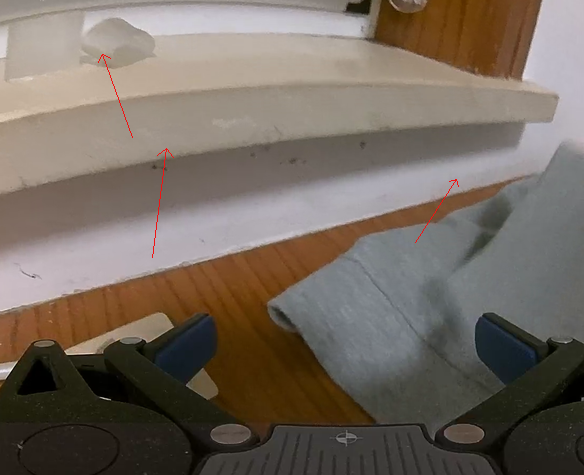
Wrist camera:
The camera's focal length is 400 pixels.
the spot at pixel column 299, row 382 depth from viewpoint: 16.8 cm
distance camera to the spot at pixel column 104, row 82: 13.1 cm
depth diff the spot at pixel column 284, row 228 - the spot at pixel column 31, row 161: 14.0 cm
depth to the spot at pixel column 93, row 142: 12.0 cm
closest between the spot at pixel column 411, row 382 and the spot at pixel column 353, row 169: the spot at pixel column 411, row 382
